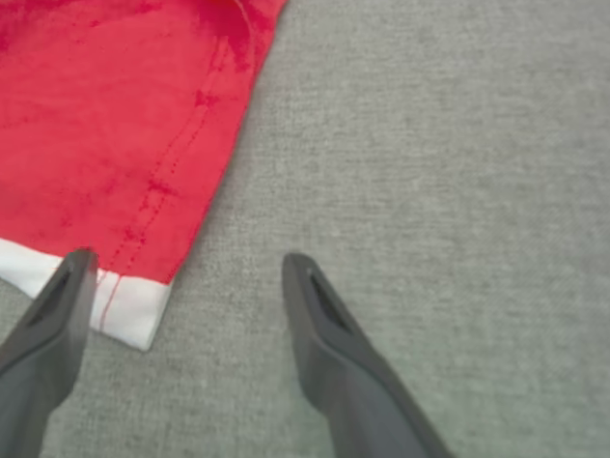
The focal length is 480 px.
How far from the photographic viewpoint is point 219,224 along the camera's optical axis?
118mm

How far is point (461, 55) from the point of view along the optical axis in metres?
0.151

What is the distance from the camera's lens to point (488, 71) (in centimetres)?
14.6

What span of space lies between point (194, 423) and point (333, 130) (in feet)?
0.277

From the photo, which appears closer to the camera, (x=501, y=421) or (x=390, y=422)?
(x=390, y=422)

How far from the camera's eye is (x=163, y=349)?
3.95 inches

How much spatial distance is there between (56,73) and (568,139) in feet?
0.502

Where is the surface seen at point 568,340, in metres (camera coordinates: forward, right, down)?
(0.102, 0.050, 0.022)

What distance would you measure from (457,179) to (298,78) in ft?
0.184

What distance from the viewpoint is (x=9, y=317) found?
0.341 ft

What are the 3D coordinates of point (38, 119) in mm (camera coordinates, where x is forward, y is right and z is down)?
(137, -85, -36)

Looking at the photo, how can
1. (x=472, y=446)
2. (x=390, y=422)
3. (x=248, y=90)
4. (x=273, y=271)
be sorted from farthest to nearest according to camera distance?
(x=248, y=90) > (x=273, y=271) > (x=472, y=446) > (x=390, y=422)

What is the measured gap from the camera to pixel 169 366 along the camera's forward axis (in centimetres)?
9.8

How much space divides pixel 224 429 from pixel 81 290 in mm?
40

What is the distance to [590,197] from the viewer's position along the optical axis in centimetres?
12.1

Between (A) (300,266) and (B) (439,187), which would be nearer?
(A) (300,266)

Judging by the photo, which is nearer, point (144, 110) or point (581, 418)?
point (581, 418)

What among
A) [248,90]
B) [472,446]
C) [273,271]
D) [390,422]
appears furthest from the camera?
[248,90]

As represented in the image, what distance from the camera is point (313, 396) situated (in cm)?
8.7

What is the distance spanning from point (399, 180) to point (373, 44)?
0.055 m

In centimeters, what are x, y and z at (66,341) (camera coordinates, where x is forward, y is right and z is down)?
(7.4, -4.1, 2.0)

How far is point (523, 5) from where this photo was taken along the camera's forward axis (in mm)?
165

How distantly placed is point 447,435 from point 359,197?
0.056 meters
